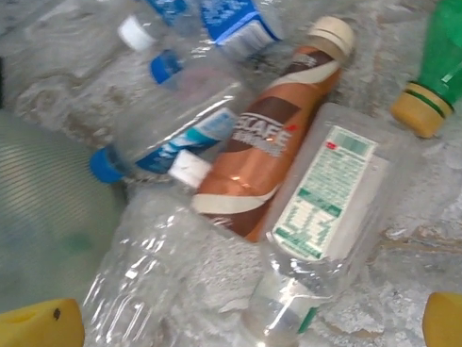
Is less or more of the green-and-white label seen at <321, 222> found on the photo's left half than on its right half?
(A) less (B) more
A
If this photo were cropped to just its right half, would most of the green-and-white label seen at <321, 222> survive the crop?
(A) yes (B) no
A
